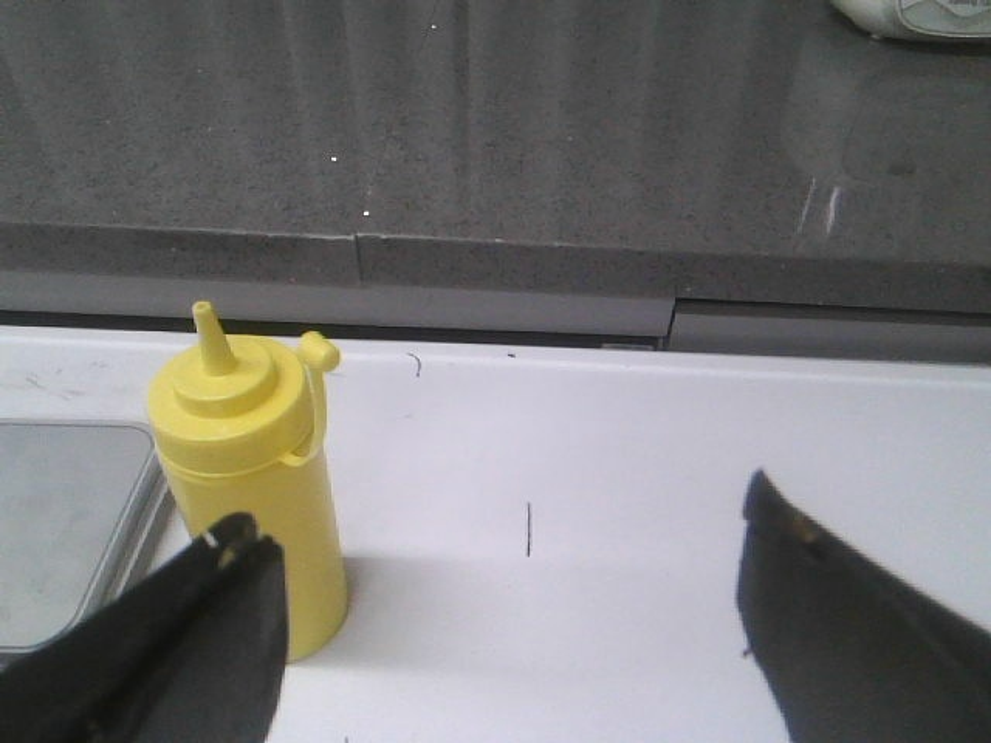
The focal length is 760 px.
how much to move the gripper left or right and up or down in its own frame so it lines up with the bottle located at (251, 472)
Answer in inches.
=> left by 3.7 inches; down by 2.8 inches
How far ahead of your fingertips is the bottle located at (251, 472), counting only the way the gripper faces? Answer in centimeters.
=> 15.3 centimeters
